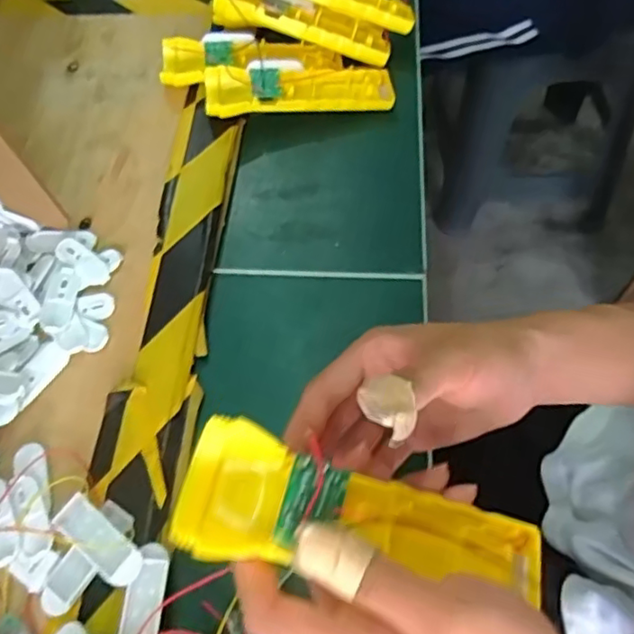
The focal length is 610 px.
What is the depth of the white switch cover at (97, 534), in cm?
33.7
